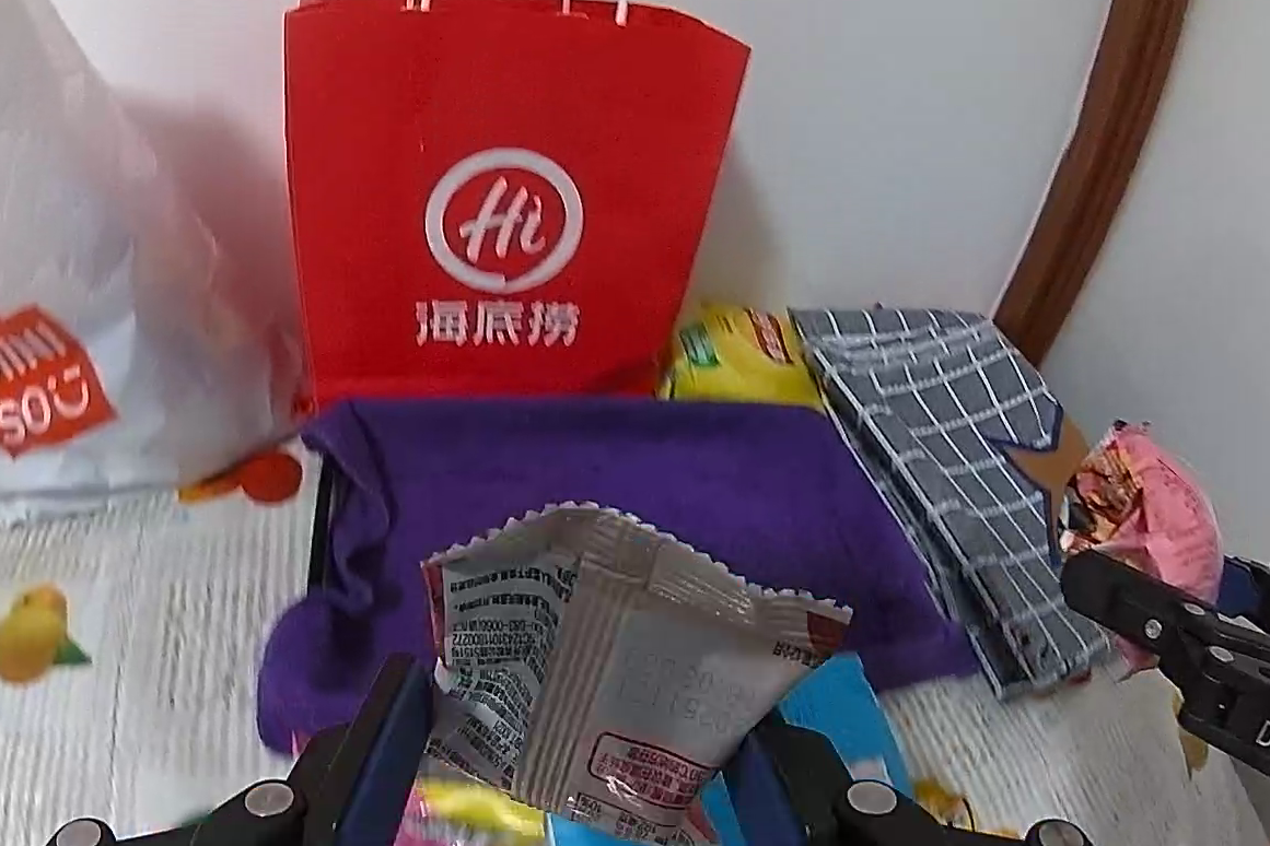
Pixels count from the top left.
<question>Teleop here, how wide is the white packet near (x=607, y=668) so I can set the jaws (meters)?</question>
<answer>0.053 m</answer>
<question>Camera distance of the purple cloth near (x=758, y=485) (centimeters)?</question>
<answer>43.7 cm</answer>
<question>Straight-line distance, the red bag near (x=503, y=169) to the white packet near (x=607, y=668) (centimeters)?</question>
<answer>29.2 cm</answer>
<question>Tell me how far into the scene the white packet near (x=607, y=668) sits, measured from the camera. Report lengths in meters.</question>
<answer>0.098 m</answer>
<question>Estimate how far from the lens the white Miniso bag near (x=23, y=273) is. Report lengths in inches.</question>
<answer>8.8 in</answer>
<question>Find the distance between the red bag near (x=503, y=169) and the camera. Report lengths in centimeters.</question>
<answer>31.4 cm</answer>
